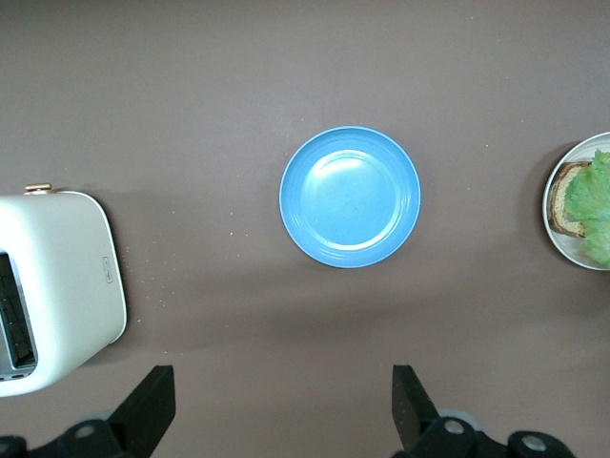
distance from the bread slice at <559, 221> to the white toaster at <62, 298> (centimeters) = 65.8
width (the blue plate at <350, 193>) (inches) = 7.8
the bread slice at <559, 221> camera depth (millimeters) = 529
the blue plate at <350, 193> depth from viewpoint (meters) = 0.534
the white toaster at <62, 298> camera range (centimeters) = 41.5
